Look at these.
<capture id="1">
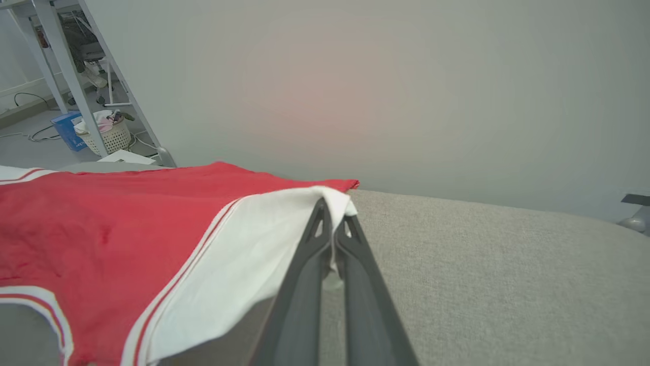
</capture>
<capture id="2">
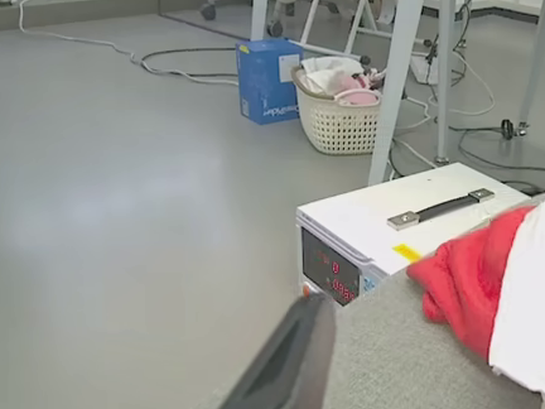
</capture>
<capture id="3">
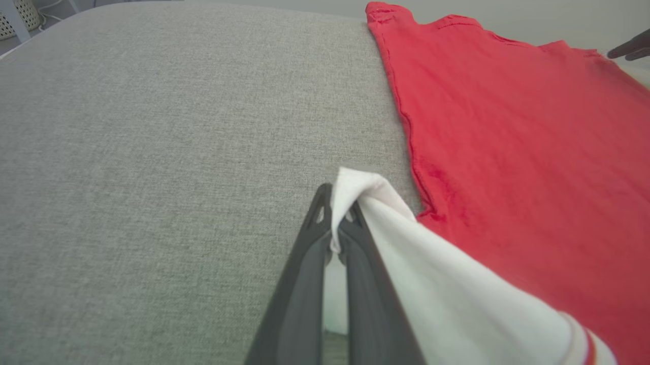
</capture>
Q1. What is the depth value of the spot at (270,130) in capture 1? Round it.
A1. 59 cm

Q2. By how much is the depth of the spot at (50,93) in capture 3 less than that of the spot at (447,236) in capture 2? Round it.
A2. 66 cm

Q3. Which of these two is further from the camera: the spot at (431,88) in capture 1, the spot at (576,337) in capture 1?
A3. the spot at (431,88) in capture 1

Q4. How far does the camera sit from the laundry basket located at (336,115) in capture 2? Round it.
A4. 150 cm

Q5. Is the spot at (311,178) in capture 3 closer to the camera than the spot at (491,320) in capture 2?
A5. yes

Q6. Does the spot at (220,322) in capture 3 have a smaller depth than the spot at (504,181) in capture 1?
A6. yes

